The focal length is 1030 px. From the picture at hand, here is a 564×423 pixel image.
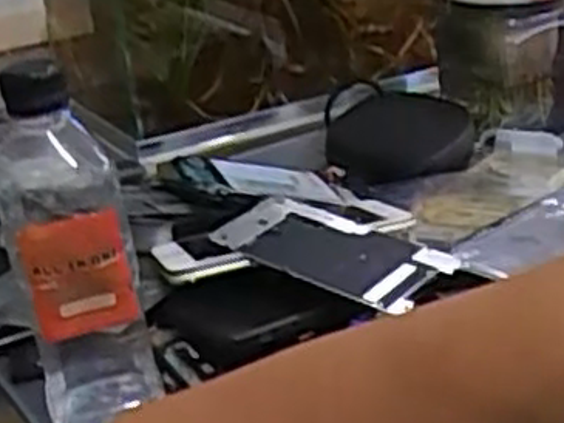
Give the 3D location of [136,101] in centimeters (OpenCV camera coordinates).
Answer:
(-13.5, -10.3, 98.7)

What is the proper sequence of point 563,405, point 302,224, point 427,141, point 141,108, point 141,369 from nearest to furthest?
point 563,405
point 141,369
point 302,224
point 427,141
point 141,108

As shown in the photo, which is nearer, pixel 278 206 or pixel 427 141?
pixel 278 206

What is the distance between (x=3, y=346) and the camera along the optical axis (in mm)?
625

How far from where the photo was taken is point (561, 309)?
0.786 feet

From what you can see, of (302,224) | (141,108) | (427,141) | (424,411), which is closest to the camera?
(424,411)

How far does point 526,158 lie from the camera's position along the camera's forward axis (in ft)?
2.546

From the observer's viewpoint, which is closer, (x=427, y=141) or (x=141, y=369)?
(x=141, y=369)

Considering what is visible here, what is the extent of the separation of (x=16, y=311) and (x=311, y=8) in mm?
463

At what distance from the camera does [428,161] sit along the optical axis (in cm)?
76.1

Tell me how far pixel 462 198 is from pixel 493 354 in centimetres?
46.5

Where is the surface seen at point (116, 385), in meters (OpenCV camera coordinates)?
(-0.090, 0.095, 0.569)

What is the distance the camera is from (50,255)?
1.637ft

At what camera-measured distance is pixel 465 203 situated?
2.292 feet

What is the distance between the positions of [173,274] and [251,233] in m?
0.056

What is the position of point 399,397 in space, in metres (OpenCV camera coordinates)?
(0.031, 0.049, 0.268)

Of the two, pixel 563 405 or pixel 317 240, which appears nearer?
pixel 563 405

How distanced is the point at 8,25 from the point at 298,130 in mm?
578

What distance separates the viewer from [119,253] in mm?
508

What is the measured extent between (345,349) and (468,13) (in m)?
0.586

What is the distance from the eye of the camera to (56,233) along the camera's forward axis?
0.493 meters

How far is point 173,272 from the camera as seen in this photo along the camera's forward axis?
1.985 feet

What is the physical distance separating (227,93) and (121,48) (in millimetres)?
154
